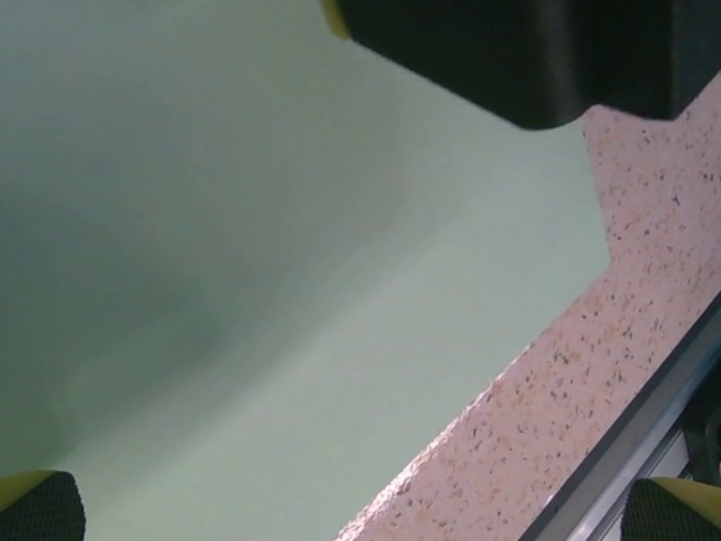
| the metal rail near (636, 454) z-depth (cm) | 22.8 |
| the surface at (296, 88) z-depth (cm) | 11.9 |
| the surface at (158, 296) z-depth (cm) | 10.8 |
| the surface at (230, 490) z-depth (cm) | 12.3 |
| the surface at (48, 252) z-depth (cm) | 9.6 |
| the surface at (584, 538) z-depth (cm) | 21.3 |
